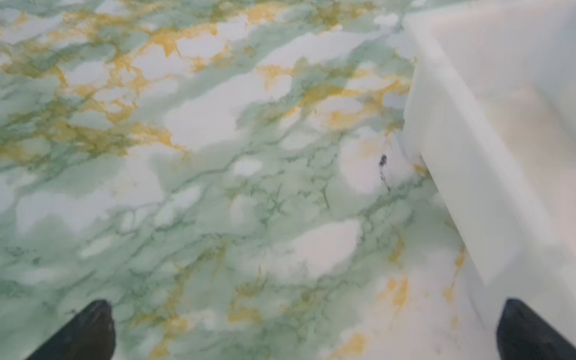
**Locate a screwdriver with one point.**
no screwdriver visible

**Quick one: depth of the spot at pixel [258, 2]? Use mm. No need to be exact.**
326 mm

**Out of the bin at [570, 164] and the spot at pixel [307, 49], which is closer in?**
the bin at [570, 164]

